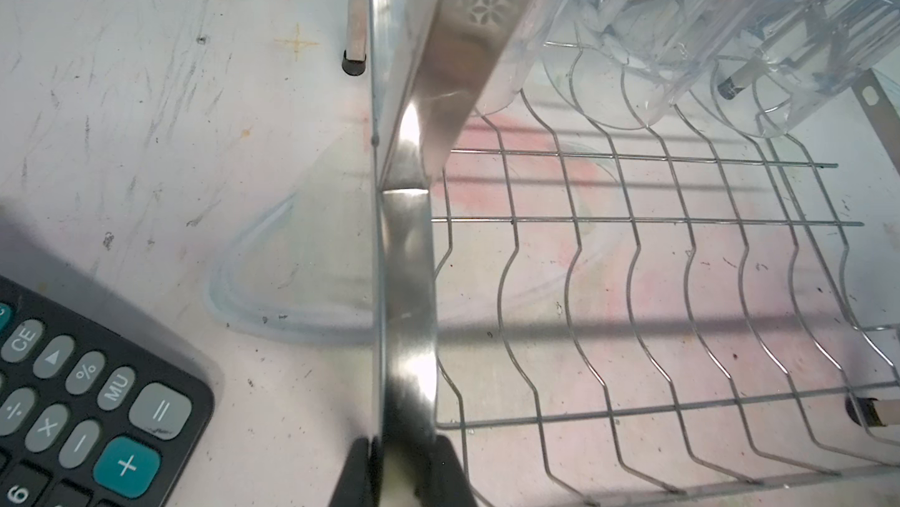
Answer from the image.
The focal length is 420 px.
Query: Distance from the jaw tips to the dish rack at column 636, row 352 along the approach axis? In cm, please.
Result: 12.4 centimetres
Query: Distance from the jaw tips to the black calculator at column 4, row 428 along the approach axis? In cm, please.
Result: 5.4 centimetres
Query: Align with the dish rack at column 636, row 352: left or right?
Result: right
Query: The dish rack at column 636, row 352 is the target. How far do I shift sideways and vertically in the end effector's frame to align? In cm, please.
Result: 14.3 centimetres to the right / 9.3 centimetres down
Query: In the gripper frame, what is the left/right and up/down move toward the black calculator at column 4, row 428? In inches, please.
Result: 6.1 inches to the left / 2.3 inches down
